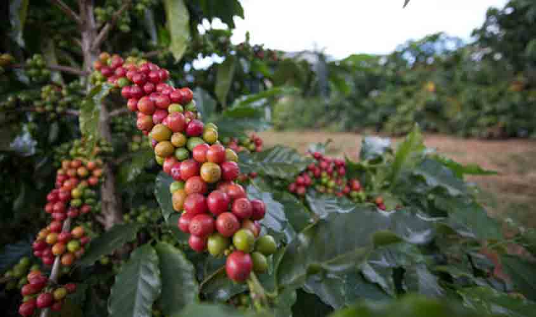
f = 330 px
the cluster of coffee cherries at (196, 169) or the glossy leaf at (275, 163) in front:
cluster of coffee cherries
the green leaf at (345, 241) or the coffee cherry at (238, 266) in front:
coffee cherry
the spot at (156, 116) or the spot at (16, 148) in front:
spot at (156, 116)
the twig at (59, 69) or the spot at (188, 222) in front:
spot at (188, 222)
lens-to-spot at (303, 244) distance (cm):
19
